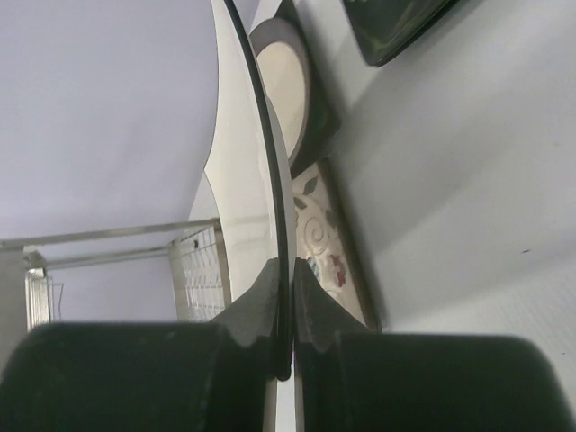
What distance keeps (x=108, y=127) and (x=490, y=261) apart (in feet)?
2.239

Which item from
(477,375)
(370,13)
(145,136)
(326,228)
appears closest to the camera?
(477,375)

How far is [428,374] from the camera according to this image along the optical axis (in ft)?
0.100

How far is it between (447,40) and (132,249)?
3.430 feet

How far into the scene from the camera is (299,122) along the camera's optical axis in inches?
17.07

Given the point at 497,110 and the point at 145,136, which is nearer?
the point at 497,110

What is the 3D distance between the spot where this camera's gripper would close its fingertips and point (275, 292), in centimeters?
5.1

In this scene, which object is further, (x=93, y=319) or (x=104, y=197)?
(x=93, y=319)

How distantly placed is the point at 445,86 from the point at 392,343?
1.012ft

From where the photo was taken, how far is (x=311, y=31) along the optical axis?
43.6 centimetres

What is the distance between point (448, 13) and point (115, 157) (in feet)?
2.251

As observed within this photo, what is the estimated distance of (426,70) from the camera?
30.2cm

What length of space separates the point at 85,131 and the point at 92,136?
0.054 feet

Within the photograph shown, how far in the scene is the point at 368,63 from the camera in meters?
0.319

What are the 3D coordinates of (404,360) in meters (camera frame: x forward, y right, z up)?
(0.031, 0.010, -0.013)

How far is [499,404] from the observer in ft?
0.095

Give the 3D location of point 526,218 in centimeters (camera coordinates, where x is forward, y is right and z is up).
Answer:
(24.5, 16.7, 0.2)

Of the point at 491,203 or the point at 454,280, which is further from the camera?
the point at 454,280

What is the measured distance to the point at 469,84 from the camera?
271 millimetres

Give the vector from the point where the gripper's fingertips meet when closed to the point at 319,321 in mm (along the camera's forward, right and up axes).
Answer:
(-72, 8, -5)

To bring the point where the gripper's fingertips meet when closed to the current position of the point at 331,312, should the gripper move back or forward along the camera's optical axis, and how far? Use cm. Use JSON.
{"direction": "back", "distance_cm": 6.5}

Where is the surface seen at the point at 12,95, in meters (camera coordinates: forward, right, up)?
(0.565, -0.451, 0.203)

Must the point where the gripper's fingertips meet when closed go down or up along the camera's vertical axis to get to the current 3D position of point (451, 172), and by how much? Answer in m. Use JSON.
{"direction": "up", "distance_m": 0.058}

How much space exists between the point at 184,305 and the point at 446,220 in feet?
2.440

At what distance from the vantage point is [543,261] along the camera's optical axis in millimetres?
238

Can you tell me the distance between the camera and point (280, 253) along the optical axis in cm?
12.5

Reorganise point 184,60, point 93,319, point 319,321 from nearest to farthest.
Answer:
1. point 319,321
2. point 184,60
3. point 93,319
